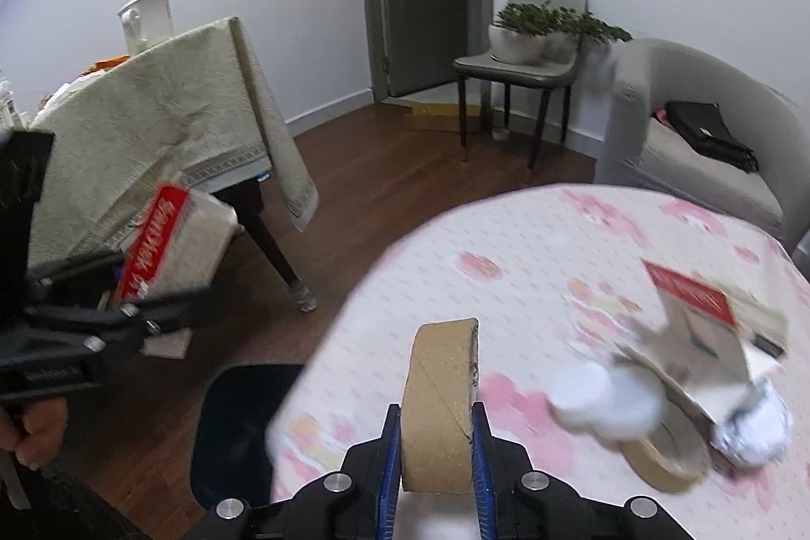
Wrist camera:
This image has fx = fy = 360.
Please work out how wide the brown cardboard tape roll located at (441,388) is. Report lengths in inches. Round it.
About 1 in.
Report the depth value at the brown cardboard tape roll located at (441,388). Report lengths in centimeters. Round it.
About 12 cm.
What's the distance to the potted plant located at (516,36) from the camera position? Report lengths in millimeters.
About 963 mm.
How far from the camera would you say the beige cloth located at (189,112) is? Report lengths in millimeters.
About 386 mm.
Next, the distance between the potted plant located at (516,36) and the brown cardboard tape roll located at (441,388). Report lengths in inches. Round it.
About 54 in.
